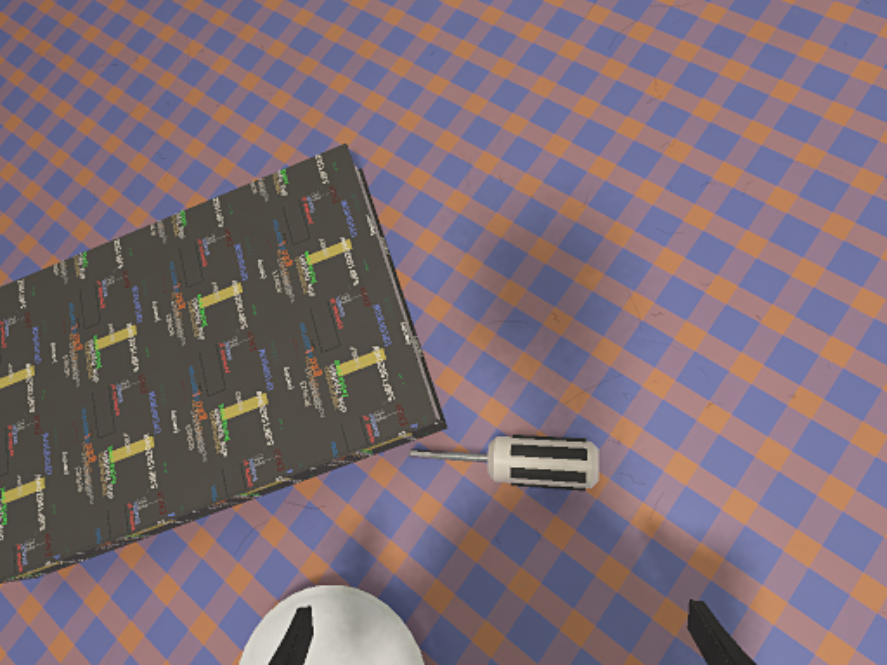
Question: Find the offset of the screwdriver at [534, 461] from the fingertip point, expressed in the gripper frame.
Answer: right by 0.022 m, up by 0.001 m, forward by 0.091 m

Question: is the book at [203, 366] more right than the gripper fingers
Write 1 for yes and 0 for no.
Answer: 0

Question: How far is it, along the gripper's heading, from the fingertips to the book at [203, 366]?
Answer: 0.133 m

